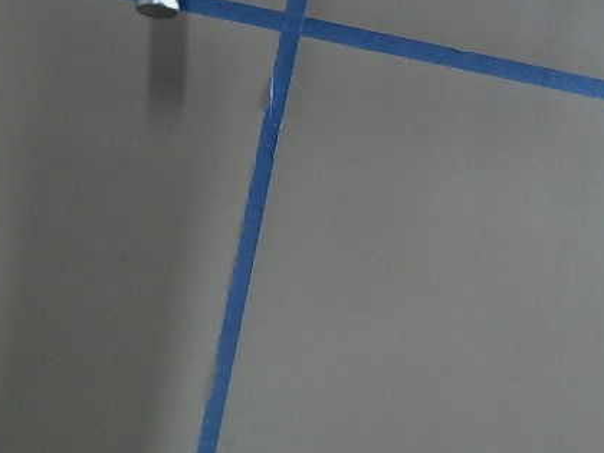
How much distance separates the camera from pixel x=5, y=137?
34.6 cm
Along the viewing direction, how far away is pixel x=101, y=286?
35.3 cm
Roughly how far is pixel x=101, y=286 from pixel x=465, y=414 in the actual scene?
20.5 cm
